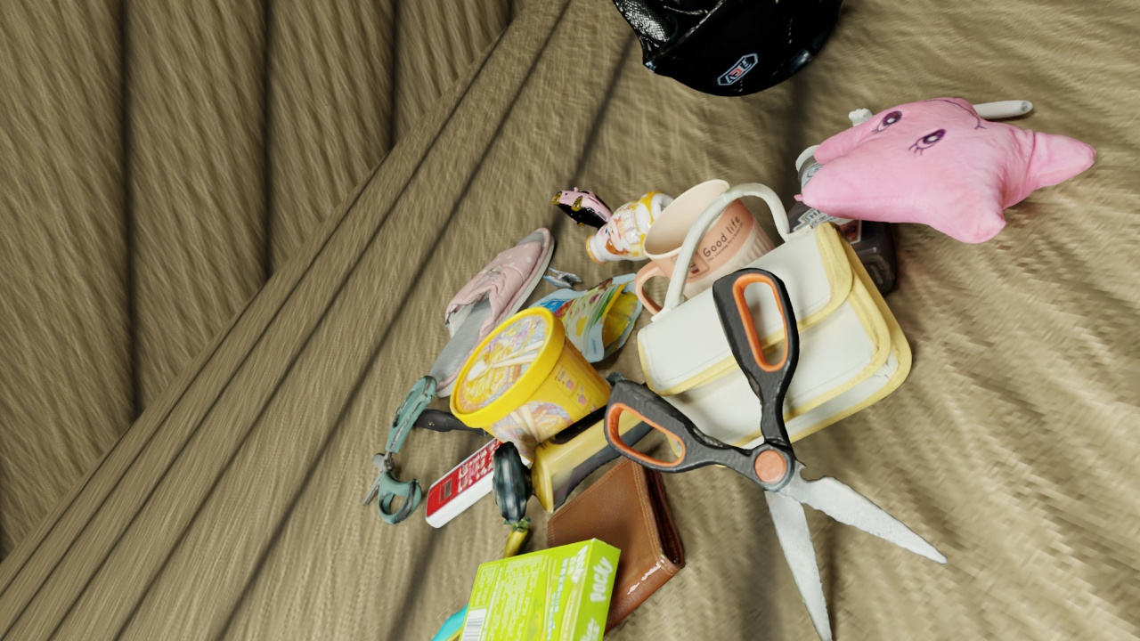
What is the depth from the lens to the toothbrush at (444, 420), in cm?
93.0
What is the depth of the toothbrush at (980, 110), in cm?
68.7
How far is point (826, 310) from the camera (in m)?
0.528
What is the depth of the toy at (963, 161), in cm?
57.5
